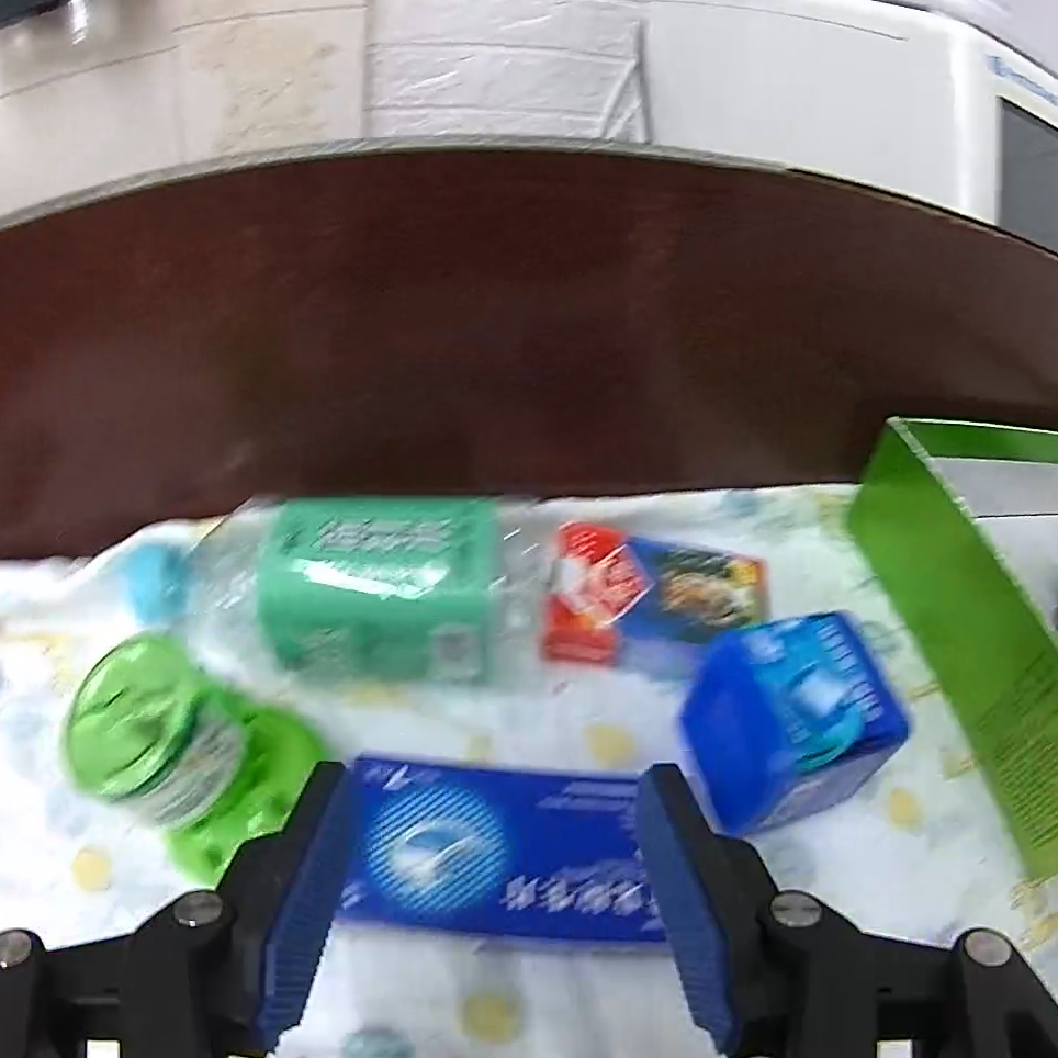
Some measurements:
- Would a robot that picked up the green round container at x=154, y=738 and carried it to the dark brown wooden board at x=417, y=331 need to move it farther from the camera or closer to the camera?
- Farther.
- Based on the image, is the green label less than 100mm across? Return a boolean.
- True
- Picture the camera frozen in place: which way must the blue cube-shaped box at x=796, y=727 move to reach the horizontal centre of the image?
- Left.
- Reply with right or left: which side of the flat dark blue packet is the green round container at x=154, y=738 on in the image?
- Left.
